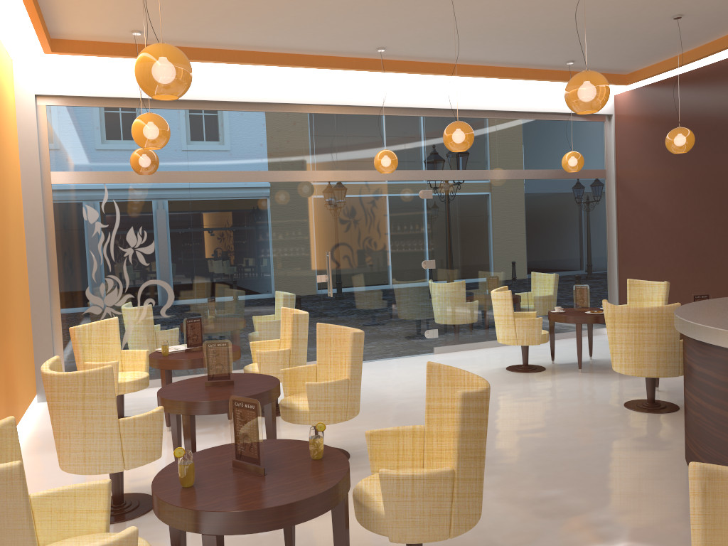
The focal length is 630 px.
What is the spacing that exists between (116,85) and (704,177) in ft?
25.0

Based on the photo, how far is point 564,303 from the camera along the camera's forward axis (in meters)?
9.88

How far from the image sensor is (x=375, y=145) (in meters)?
8.67

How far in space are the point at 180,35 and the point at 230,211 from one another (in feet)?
7.07

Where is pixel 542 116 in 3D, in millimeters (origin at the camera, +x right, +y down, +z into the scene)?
(2715, -2379, 9611)

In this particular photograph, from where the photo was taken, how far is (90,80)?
7.31m

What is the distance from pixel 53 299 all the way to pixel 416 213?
477 cm

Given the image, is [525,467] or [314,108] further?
[314,108]

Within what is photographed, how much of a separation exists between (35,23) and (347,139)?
391 cm

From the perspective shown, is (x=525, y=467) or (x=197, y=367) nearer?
(x=525, y=467)

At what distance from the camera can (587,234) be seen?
1000 centimetres

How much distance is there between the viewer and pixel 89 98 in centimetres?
738

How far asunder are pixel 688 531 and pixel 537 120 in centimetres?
723

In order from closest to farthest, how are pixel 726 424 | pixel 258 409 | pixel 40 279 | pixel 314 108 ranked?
pixel 258 409
pixel 726 424
pixel 40 279
pixel 314 108

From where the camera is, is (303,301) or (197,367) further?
(303,301)

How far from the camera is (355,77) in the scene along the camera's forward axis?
27.7 ft

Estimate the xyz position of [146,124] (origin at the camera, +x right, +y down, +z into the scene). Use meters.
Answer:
(-1.69, -1.16, 4.92)

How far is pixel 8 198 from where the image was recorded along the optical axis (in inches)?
245

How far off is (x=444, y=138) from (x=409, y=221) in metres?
2.96

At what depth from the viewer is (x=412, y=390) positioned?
699cm

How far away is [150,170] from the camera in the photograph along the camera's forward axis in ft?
21.9

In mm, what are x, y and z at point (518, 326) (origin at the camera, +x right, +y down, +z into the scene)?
(1837, 638, 7490)

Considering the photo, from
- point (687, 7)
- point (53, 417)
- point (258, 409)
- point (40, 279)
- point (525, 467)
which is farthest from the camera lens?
point (40, 279)
